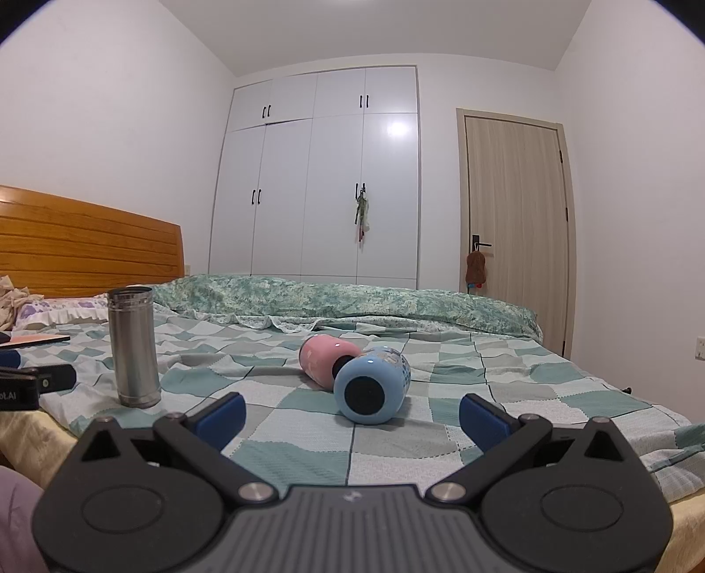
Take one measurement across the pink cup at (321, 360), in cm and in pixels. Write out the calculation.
Real span ≈ 7.7 cm
Edges: (309, 376), (339, 339)
Span in pixels = √((339 - 309)² + (376 - 339)²) = 48 px
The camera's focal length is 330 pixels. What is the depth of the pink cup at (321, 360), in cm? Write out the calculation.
Distance from the camera = focal length · real span / span in pixels = 330 · 7.7 / 48 = 52.9 cm
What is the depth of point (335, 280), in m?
2.437
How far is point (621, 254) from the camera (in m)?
1.497
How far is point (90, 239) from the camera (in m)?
1.312
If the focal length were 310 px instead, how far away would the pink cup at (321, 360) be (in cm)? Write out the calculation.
Distance from the camera = focal length · real span / span in pixels = 310 · 7.7 / 48 = 49.7 cm
